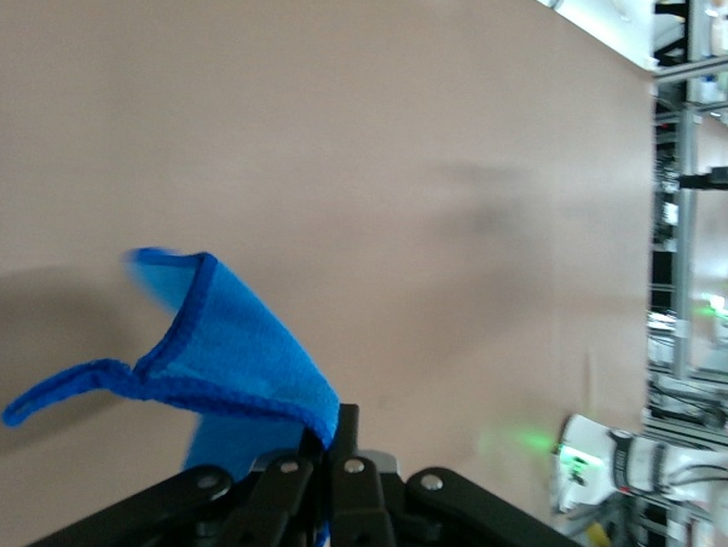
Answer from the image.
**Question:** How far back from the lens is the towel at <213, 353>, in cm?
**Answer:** Approximately 13.8 cm

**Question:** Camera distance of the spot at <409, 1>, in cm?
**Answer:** Approximately 66.9 cm

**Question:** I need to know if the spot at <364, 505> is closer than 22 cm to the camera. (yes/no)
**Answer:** Yes

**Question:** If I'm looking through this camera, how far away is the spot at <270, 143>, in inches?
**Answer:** Approximately 20.3 in

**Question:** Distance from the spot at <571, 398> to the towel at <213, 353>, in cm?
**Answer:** Approximately 118.5 cm

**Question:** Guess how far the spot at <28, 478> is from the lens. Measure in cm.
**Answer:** Approximately 37.1 cm

